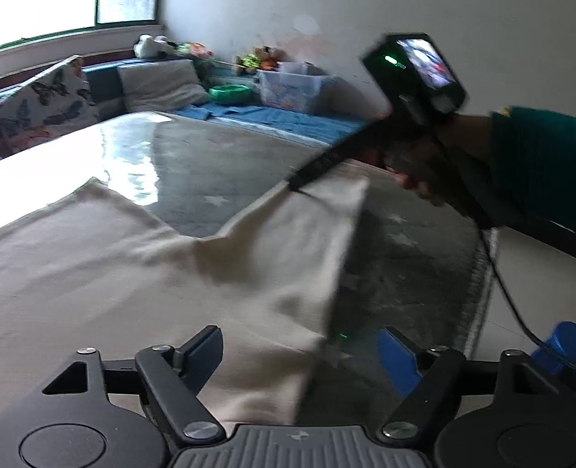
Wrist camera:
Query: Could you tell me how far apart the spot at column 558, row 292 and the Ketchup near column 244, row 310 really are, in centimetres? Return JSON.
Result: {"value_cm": null}
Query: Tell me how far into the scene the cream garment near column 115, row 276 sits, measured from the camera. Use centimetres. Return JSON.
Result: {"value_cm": 22}
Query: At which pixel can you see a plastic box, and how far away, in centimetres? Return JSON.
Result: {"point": [294, 87], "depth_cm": 198}
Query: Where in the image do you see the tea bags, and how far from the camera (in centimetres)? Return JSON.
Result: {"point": null, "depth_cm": null}
